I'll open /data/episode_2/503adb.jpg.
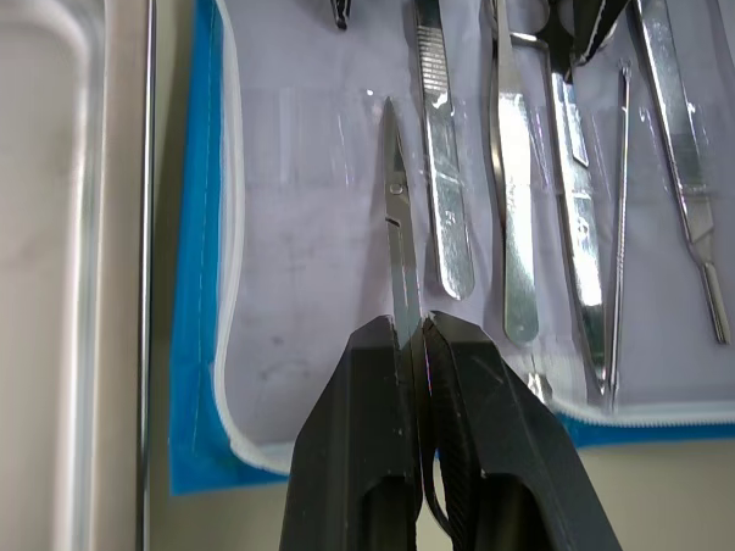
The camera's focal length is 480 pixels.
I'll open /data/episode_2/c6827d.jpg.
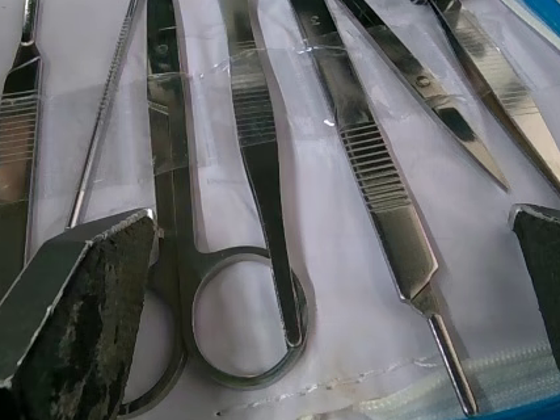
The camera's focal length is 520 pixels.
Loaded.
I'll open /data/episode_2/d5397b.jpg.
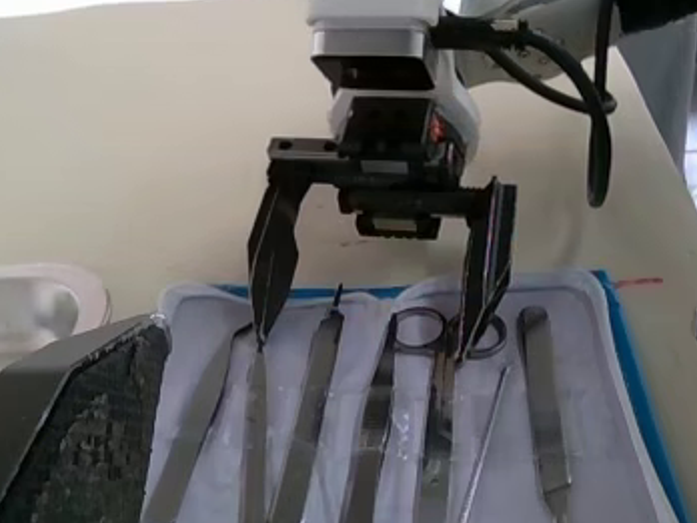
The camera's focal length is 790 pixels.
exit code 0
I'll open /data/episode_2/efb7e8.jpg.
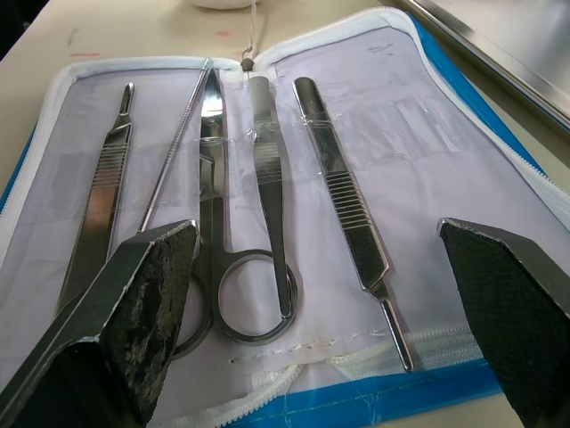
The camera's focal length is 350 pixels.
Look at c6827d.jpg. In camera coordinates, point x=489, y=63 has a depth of 128mm.
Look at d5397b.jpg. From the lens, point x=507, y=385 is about 271mm away.
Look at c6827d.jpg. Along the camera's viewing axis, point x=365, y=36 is 138mm out.
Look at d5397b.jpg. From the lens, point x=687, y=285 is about 303mm away.
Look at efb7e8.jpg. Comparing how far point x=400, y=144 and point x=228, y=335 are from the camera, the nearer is point x=228, y=335.
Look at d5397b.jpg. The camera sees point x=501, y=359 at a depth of 282mm.
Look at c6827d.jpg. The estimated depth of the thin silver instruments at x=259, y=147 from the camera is 117mm.
